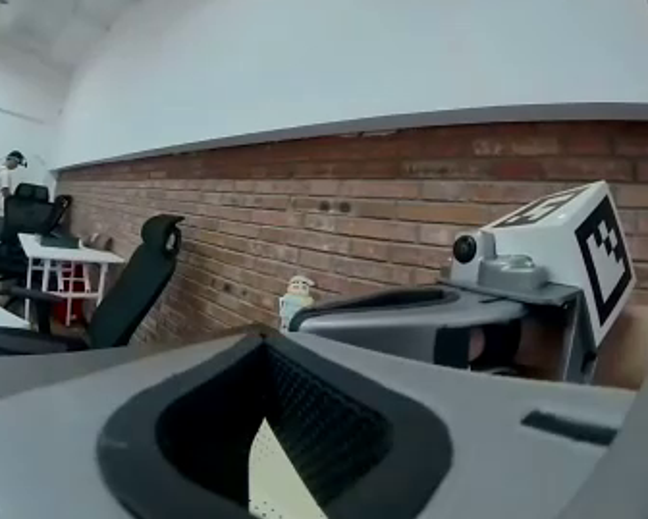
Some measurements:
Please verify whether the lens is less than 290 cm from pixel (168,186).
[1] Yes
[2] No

1

